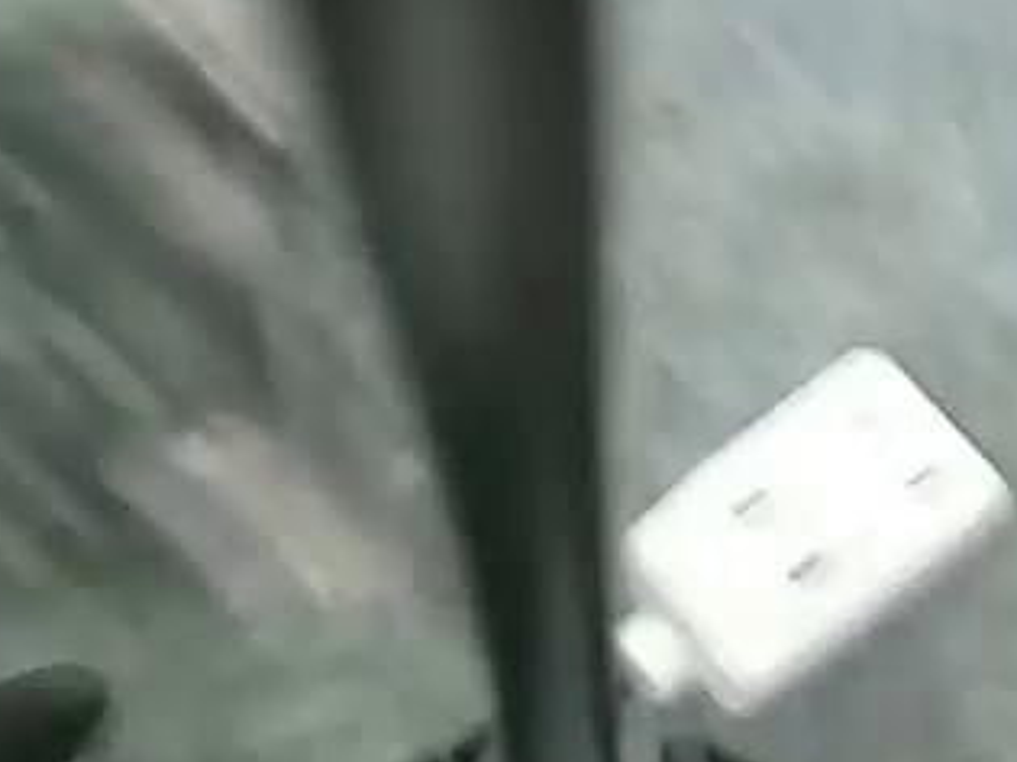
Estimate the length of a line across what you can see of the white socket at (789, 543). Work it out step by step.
True size ≈ 3.2 cm
Edge pixels: (716, 450), (862, 636)
Size in pixels = √((862 − 716)² + (636 − 450)²) = 236 px
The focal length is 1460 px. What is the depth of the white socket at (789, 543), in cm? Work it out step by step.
Depth = focal length × true size / size in pixels = 1460 × 3.2 / 236 = 19.8 cm
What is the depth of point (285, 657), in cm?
21.4
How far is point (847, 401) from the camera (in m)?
0.21
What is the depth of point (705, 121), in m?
0.24
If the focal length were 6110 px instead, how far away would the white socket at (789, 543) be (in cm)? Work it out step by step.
Depth = focal length × true size / size in pixels = 6110 × 3.2 / 236 = 82.8 cm
